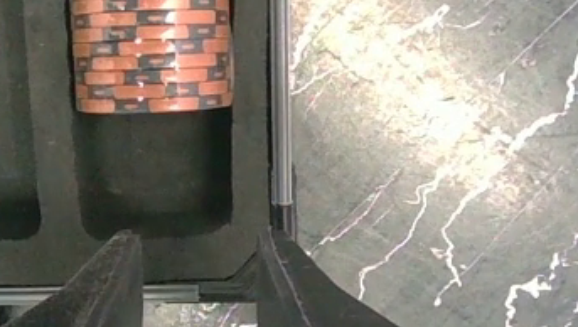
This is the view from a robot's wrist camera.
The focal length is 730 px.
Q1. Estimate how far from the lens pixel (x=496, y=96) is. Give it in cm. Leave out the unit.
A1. 24.5

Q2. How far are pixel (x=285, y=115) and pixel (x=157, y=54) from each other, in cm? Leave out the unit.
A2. 3.7

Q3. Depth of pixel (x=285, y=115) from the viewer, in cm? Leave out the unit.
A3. 18.7

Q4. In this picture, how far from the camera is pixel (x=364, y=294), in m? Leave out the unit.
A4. 0.256

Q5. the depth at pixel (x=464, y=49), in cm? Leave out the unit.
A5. 24.1

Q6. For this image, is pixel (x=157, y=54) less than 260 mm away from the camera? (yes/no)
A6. Yes.

